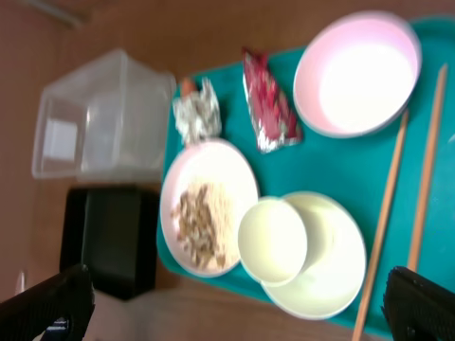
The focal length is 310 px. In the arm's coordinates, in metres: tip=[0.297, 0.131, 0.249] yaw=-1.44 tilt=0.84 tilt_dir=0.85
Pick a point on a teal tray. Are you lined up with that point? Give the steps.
Teal tray: pixel (334, 167)
Where the gripper would land if lowered vertically: (394, 242)
Gap right in the picture: about -0.056 m
Gap up in the picture: about 0.080 m
Picture right, in the arm's axes = (cos(yaw), sin(yaw)) = (cos(-1.44), sin(-1.44)) = (0.130, -0.991)
Picture up, in the arm's axes = (-sin(yaw), cos(yaw)) = (0.991, 0.130)
Move = gap right * picture right + gap up * picture up = -0.056 * (0.130, -0.991) + 0.080 * (0.991, 0.130) = (0.072, 0.066) m
Target = tip + move = (0.297, 0.131) + (0.072, 0.066) = (0.369, 0.197) m
Length of the move = sqrt(0.072^2 + 0.066^2) = 0.098 m
Lined up (within 0.02 m)? 0.098 >= 0.02, so no
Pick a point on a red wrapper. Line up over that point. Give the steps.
Red wrapper: pixel (277, 129)
Where the gripper would land if lowered vertically: (394, 242)
Gap right in the picture: about -0.109 m
Gap up in the picture: about 0.124 m
Picture right, in the arm's axes = (cos(yaw), sin(yaw)) = (cos(-1.44), sin(-1.44)) = (0.130, -0.991)
Picture up, in the arm's axes = (-sin(yaw), cos(yaw)) = (0.991, 0.130)
Move = gap right * picture right + gap up * picture up = -0.109 * (0.130, -0.991) + 0.124 * (0.991, 0.130) = (0.109, 0.124) m
Target = tip + move = (0.297, 0.131) + (0.109, 0.124) = (0.406, 0.255) m
Length of the move = sqrt(0.109^2 + 0.124^2) = 0.165 m
Already lined up (within 0.02 m)? 0.165 >= 0.02, so no
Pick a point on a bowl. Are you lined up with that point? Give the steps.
Bowl: pixel (212, 161)
Where the gripper would land if lowered vertically: (394, 242)
Gap right in the picture: about -0.223 m
Gap up in the picture: about 0.103 m
Picture right, in the arm's axes = (cos(yaw), sin(yaw)) = (cos(-1.44), sin(-1.44)) = (0.130, -0.991)
Picture up, in the arm's axes = (-sin(yaw), cos(yaw)) = (0.991, 0.130)
Move = gap right * picture right + gap up * picture up = -0.223 * (0.130, -0.991) + 0.103 * (0.991, 0.130) = (0.073, 0.234) m
Target = tip + move = (0.297, 0.131) + (0.073, 0.234) = (0.370, 0.365) m
Length of the move = sqrt(0.073^2 + 0.234^2) = 0.245 m
Lined up (within 0.02 m)? 0.245 >= 0.02, so no
